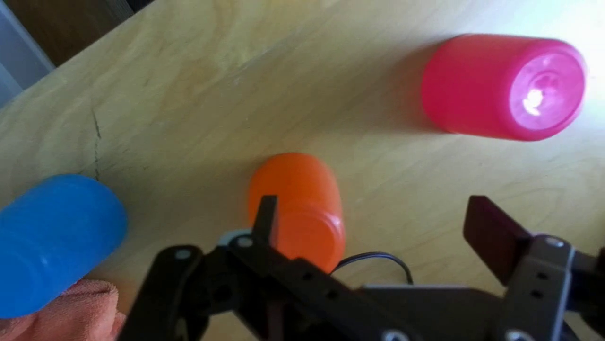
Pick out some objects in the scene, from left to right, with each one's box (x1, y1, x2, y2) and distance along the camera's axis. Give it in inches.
- blue plastic cup: [0, 175, 127, 318]; 8.3 in
- orange cloth: [0, 280, 125, 341]; 10.5 in
- orange plastic cup: [248, 153, 345, 273]; 8.0 in
- pink plastic cup: [421, 35, 587, 141]; 7.5 in

